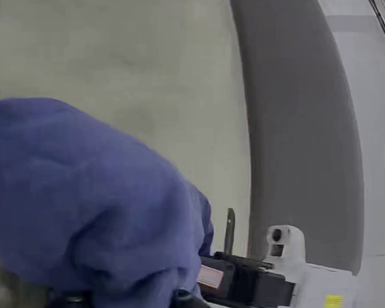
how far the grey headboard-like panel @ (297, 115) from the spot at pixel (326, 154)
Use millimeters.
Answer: roughly 205 mm
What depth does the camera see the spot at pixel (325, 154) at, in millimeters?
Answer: roughly 980 mm
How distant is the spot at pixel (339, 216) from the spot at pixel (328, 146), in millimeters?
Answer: roughly 282 mm
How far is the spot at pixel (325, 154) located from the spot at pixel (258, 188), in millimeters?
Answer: roughly 323 mm
